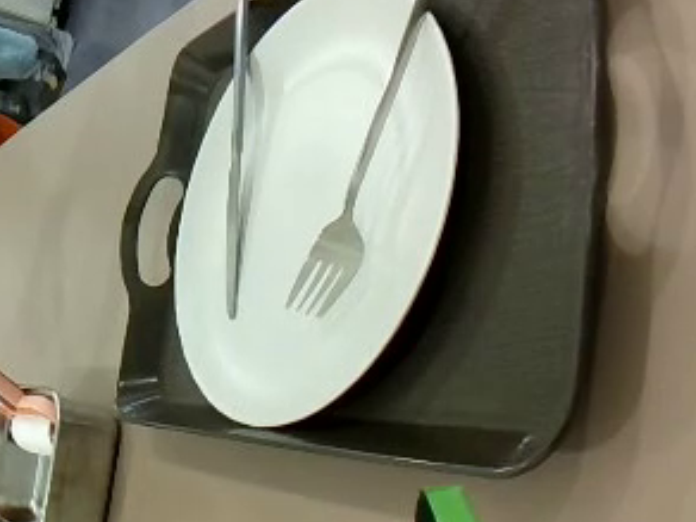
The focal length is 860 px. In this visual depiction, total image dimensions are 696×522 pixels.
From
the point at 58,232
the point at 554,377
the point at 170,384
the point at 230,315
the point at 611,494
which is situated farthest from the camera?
the point at 58,232

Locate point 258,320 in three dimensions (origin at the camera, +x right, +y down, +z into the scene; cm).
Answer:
(-5.1, 3.4, 49.4)

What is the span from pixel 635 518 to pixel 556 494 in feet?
0.126

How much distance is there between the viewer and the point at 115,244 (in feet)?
2.429

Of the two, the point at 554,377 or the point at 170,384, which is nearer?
the point at 554,377

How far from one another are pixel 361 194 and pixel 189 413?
0.661 feet

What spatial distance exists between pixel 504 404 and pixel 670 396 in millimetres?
78

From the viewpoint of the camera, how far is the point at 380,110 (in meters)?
0.419

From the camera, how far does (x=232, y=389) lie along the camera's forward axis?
485 millimetres

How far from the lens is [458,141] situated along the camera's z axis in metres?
0.384

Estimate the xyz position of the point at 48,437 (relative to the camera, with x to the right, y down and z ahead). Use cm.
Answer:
(-23.5, 14.1, 64.9)

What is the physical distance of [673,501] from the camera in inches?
11.31

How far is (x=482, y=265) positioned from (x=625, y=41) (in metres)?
0.116

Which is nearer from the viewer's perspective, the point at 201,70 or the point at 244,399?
the point at 244,399

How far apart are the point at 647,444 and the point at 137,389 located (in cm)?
39.2

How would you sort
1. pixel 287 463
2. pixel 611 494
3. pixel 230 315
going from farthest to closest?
pixel 230 315
pixel 287 463
pixel 611 494

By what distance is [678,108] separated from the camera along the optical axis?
1.064ft

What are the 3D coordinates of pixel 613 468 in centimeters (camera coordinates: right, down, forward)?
(10.2, 7.6, 31.1)

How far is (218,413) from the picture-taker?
526 mm

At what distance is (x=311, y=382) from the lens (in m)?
0.430

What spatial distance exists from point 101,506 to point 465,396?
366mm

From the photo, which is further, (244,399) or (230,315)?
(230,315)

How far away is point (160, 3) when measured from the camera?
3111 mm
